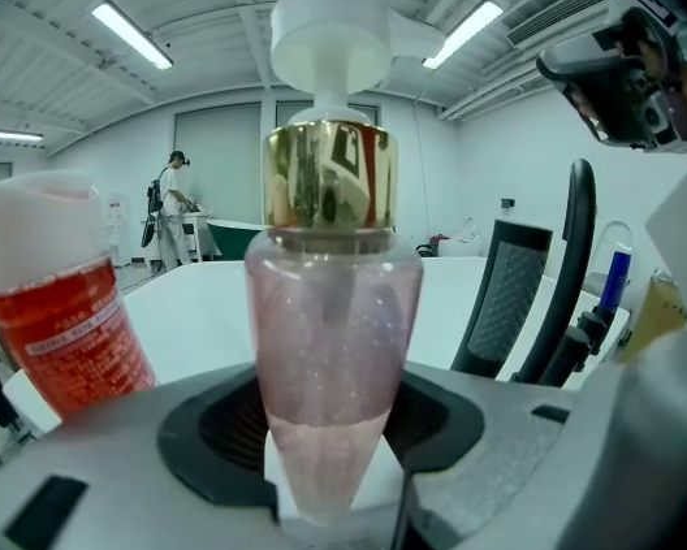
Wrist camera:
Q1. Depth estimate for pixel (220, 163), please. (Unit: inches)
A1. 100.9 in

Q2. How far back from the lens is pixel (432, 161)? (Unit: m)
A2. 3.168 m

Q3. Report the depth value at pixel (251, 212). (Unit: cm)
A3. 294.5 cm

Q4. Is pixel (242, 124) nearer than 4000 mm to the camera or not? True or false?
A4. True

